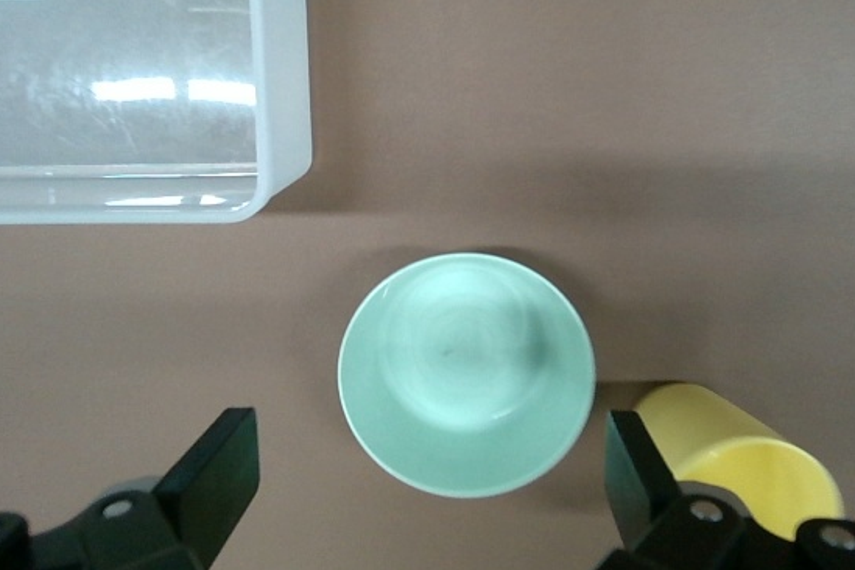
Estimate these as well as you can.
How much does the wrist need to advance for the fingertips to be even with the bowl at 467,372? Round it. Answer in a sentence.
The forward distance from the fingertips along the approach axis to the bowl at 467,372 is 6 inches.
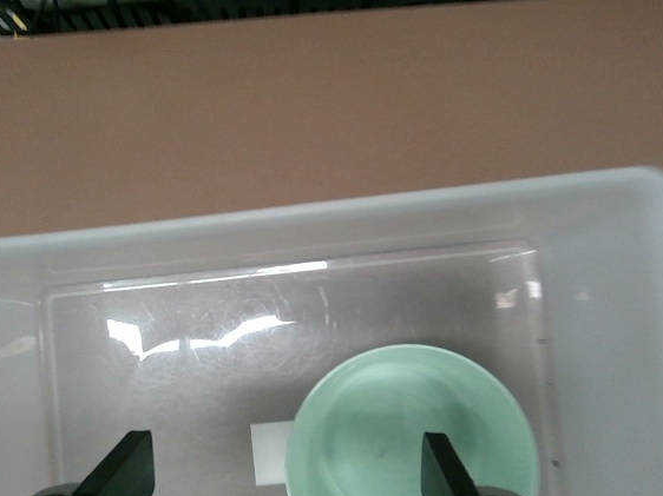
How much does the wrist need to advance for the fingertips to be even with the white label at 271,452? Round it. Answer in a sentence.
The forward distance from the fingertips along the approach axis to the white label at 271,452 is 4 inches.
